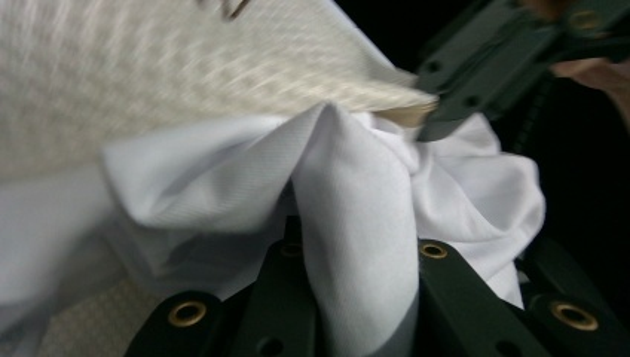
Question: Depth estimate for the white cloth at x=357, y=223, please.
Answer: Around 2.5in.

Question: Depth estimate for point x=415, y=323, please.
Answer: Around 2.5in.

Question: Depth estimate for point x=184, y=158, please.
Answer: Around 3.5in.

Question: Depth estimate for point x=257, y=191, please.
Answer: Around 3.1in.

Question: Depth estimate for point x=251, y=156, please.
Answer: Around 3.1in.

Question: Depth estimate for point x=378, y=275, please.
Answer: Around 2.4in.

